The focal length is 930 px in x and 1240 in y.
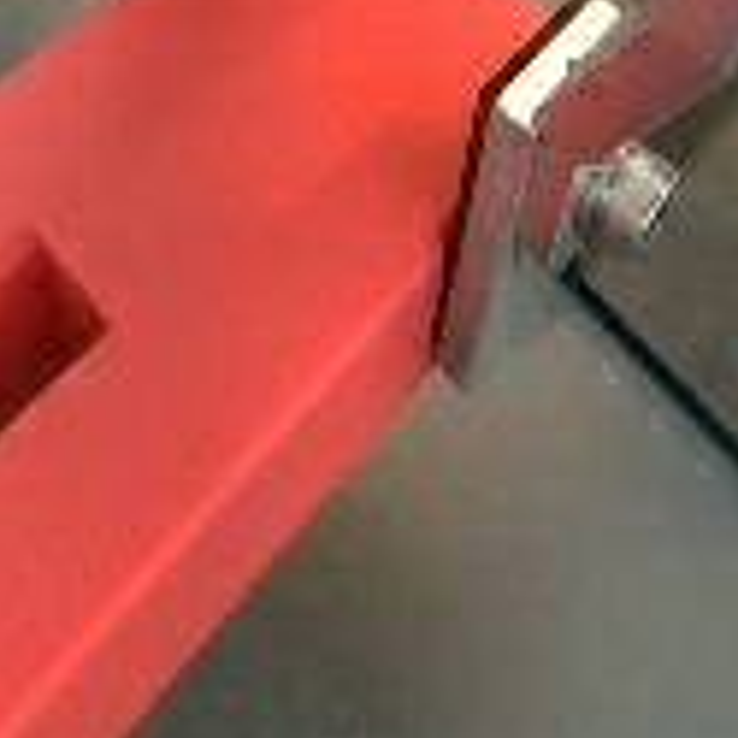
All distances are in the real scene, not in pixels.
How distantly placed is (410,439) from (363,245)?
126mm

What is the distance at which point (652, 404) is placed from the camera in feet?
0.851

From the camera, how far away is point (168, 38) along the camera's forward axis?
0.138m

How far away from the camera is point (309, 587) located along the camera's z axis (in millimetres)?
227

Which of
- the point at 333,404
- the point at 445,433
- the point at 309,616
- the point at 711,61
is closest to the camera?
the point at 711,61

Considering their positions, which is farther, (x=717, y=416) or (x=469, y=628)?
(x=717, y=416)

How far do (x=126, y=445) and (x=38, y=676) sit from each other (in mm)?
23

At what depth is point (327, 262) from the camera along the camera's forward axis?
0.400ft

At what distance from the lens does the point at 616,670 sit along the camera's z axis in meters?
0.228

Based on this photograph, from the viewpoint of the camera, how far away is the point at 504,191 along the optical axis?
11.1 cm

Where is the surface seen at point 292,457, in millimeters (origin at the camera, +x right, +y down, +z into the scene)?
(-10, 8, 116)

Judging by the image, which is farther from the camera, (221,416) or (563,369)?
(563,369)

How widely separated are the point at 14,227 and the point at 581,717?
0.521 feet

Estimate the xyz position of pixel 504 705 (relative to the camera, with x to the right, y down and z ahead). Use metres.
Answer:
(0.031, 0.058, 0.221)

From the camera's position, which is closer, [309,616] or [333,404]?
[333,404]

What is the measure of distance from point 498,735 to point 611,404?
0.077 meters

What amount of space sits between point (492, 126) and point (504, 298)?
21 mm

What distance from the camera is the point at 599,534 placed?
242mm

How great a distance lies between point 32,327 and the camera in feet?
0.411

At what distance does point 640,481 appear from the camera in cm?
24.9

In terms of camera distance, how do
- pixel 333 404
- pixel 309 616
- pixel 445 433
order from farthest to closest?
pixel 445 433, pixel 309 616, pixel 333 404

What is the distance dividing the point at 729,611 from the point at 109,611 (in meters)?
0.182

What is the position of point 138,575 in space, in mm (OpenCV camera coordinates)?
(-26, 17, 100)
